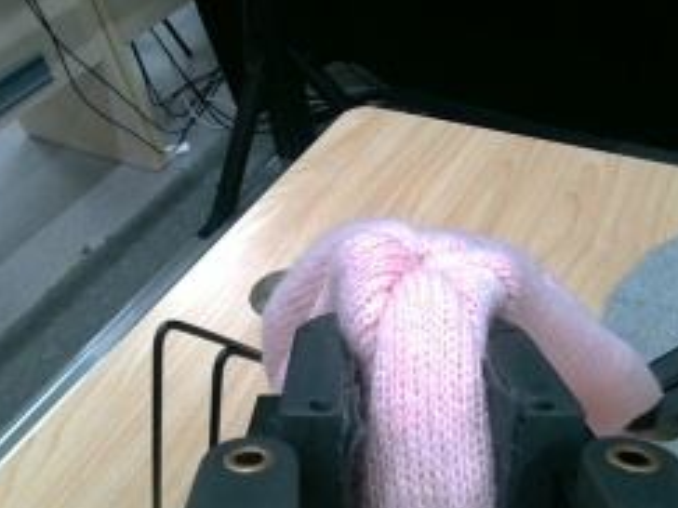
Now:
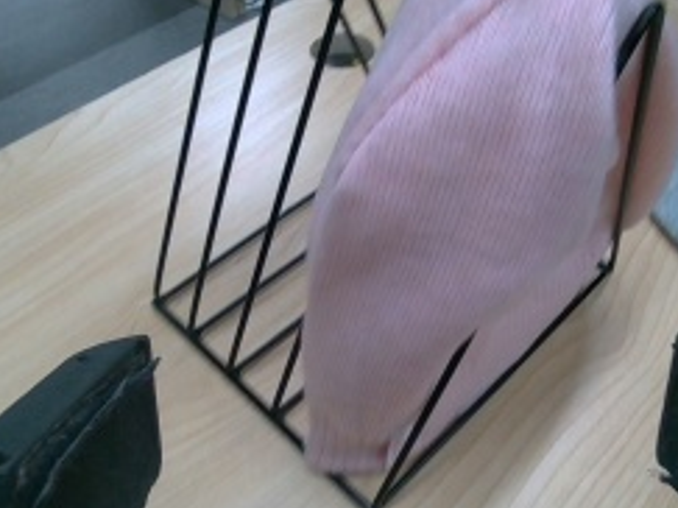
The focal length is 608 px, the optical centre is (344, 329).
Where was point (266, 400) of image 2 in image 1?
out of view
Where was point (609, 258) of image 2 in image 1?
hidden
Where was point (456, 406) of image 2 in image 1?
out of view
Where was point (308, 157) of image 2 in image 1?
hidden
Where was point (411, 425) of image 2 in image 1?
out of view
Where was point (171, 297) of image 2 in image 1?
out of view
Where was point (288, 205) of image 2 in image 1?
out of view
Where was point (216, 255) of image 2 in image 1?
out of view
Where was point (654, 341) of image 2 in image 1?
out of view
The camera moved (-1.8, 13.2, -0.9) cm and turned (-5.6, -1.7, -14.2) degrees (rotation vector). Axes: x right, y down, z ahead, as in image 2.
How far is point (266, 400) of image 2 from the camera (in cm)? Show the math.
Same point in image 1: out of view, so can't triangulate
Depth ≈ 28.5 cm
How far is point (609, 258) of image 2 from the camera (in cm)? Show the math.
Same point in image 1: hidden, so can't triangulate
Depth ≈ 33.0 cm
